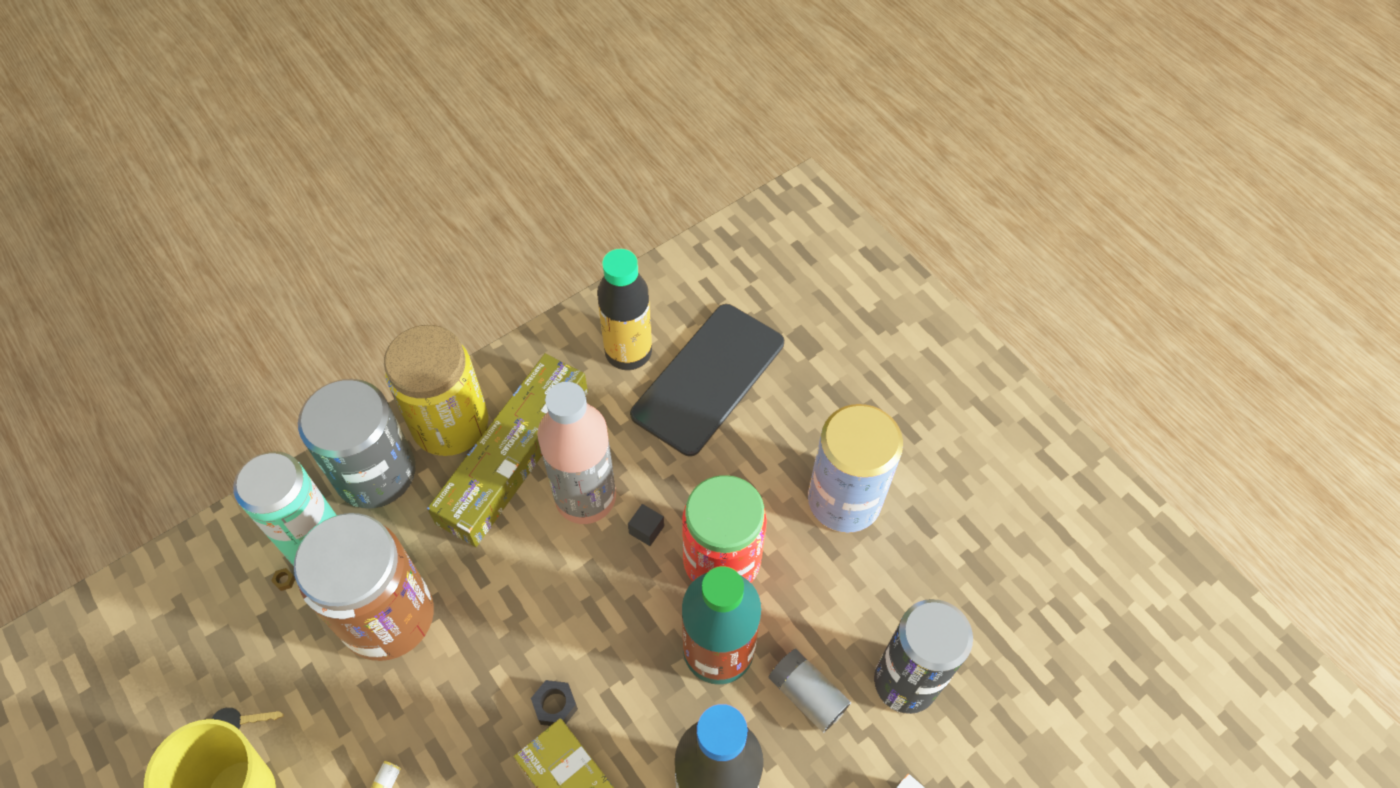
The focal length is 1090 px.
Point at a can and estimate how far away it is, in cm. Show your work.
Position in the image: (854, 467)
Endpoints: (816, 459), (891, 477)
Span in pixels = √((891 − 816)² + (477 − 459)²) = 77 px
Actual span ≈ 6.1 cm
Distance = focal length × actual span ÷ span in pixels = 1090 × 6.1 ÷ 77 = 86.4 cm
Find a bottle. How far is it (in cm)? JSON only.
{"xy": [624, 311], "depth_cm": 96.2}
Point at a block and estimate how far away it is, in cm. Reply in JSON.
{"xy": [646, 524], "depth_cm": 94.4}
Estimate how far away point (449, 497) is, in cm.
94.1
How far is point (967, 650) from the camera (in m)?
0.78
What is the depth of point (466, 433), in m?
0.97
